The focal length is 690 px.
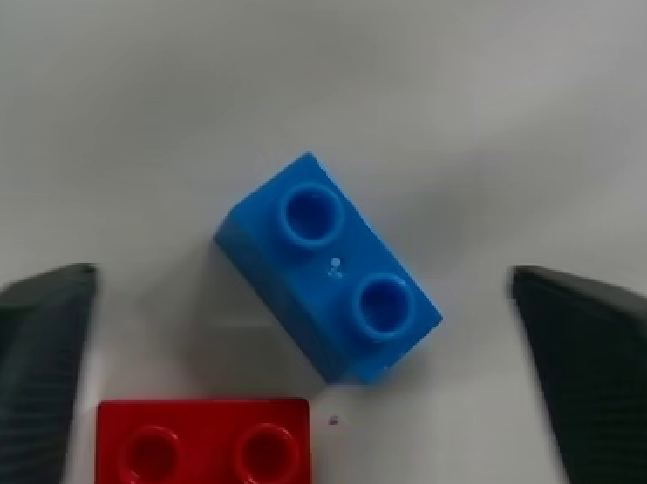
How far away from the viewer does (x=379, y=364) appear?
0.10 meters

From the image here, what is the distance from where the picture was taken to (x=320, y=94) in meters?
0.13

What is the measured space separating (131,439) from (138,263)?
0.103 feet

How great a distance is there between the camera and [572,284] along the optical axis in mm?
102

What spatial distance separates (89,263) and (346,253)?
4.3cm

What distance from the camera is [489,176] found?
0.13m

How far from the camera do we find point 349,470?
0.12m

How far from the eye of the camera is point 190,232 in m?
0.12

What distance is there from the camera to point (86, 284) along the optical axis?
9.7 centimetres

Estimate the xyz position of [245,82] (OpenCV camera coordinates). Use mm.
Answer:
(-15, -30, 127)

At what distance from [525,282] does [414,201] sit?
25 millimetres

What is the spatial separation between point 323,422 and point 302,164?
4.4 cm

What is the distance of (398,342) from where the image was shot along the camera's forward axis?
105mm

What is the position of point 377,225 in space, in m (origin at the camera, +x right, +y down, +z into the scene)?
(0.010, -0.003, 0.128)

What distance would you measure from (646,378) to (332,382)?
5.4cm

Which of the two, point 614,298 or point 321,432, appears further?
point 321,432

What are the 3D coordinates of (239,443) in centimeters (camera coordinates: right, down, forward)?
(-1.2, 3.0, 10.2)

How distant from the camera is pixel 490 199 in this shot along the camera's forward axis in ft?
0.43
